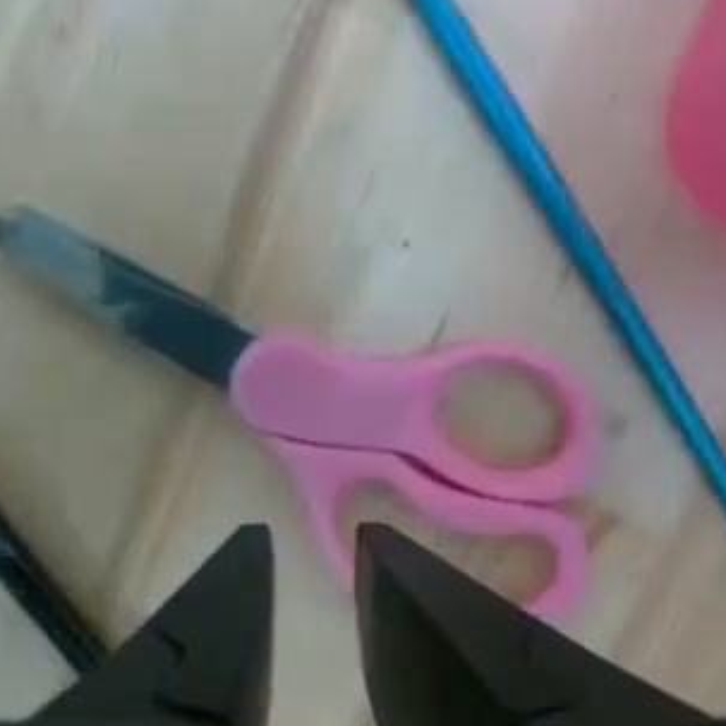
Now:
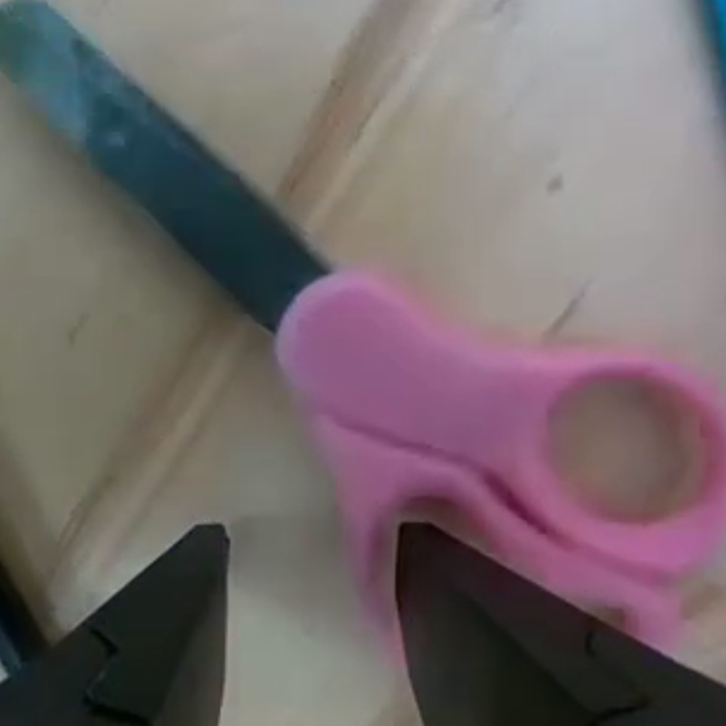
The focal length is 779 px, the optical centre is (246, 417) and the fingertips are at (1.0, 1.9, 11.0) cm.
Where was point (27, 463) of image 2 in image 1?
[72, 513]
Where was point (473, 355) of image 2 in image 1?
[371, 372]
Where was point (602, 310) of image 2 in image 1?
[462, 317]
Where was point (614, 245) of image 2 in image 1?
[459, 275]
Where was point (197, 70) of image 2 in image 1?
[140, 226]
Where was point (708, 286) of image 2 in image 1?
[535, 289]
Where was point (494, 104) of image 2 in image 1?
[349, 199]
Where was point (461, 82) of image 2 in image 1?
[322, 188]
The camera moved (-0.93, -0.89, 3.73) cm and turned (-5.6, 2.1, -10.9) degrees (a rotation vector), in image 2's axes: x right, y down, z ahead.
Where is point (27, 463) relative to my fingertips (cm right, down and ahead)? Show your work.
Same point in image 1: (72, 513)
Lens distortion: small
With the camera's turn undone = (72, 513) rotated by (5.6, -2.1, 10.9) degrees = (35, 400)
Parallax in y = 400 - 463 = -63 px
Pixels from centre = 400 - 417 = -17 px
Depth = (focal length × move down - pixels from centre × move ahead) / parallax = (779 × (-0.89) - (-17) × 3.73) / (-63) = (-693.31 - (-63.41)) / (-63) = -629.9 / (-63) = 10.0 cm
Right of the camera = (x - centre x) × depth / focal length = (27 - 246) × 10.0 / 779 = -2.8 cm
Down from the camera = (y - centre y) × depth / focal length = (463 - 417) × 10.0 / 779 = 0.6 cm
Offset = (right, down, depth) - fingertips = (-2.8, 0.6, 10.0) - (1.0, 1.9, 11.0) = (-3.8, -1.3, -1.0) cm
Between the fingers? maybe
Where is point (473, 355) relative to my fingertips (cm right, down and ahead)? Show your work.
Same point in image 1: (371, 372)
Lens distortion: small
With the camera's turn undone = (371, 372) rotated by (5.6, -2.1, 10.9) degrees = (357, 318)
Parallax in x = 357 - 473 = -116 px
Pixels from centre = 357 - 246 = 111 px
Depth = (focal length × move right - pixels from centre × move ahead) / parallax = (779 × (-0.93) - 111 × 3.73) / (-116) = (-724.47 - 414.03) / (-116) = -1138.5 / (-116) = 9.8 cm
Right of the camera = (x - centre x) × depth / focal length = (473 - 246) × 9.8 / 779 = 2.9 cm
Down from the camera = (y - centre y) × depth / focal length = (355 - 417) × 9.8 / 779 = -0.8 cm
Offset = (right, down, depth) - fingertips = (2.9, -0.8, 9.8) - (1.0, 1.9, 11.0) = (1.9, -2.7, -1.2) cm
Between the fingers? no
